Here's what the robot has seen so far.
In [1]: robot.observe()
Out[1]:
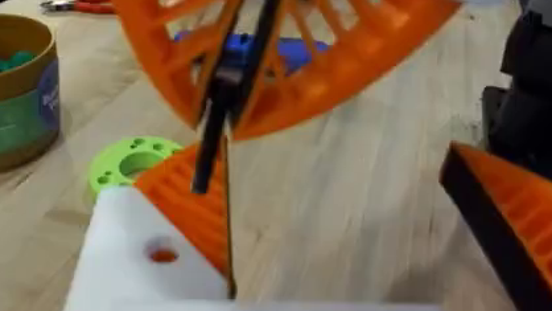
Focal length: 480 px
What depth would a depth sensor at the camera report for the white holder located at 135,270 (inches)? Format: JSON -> {"value_in": 4.1}
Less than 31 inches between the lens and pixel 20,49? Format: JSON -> {"value": true}
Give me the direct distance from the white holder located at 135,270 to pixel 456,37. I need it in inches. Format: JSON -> {"value_in": 27.8}
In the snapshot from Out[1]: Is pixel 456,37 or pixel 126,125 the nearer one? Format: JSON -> {"value": "pixel 126,125"}
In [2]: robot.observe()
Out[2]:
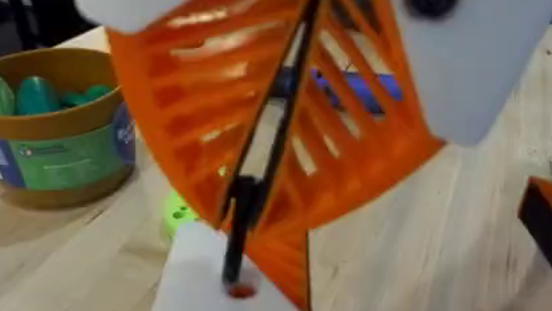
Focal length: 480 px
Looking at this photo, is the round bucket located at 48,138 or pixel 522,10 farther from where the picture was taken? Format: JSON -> {"value": "round bucket located at 48,138"}
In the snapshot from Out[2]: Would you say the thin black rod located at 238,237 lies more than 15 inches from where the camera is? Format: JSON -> {"value": false}
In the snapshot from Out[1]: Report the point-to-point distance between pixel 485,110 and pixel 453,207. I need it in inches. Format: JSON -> {"value_in": 6.6}
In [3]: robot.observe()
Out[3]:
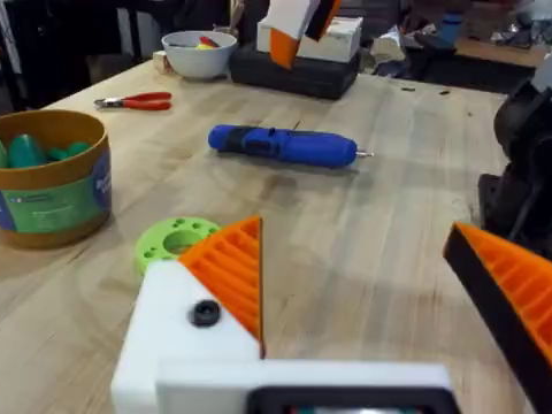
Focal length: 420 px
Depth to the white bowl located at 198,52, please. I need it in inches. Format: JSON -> {"value_in": 31.4}
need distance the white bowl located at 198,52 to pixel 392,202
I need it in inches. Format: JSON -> {"value_in": 19.5}
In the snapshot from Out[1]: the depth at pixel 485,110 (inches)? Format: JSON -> {"value_in": 21.6}
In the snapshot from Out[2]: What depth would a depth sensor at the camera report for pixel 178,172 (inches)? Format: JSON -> {"value_in": 5.6}
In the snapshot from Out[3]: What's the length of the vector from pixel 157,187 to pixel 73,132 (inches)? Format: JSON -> {"value_in": 4.5}
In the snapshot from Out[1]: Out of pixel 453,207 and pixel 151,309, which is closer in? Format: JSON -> {"value": "pixel 151,309"}
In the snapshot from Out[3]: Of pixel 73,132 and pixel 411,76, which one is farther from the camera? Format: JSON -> {"value": "pixel 411,76"}
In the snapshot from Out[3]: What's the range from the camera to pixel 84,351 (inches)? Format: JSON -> {"value_in": 12.6}
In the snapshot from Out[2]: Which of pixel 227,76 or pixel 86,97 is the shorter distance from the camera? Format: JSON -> {"value": "pixel 227,76"}
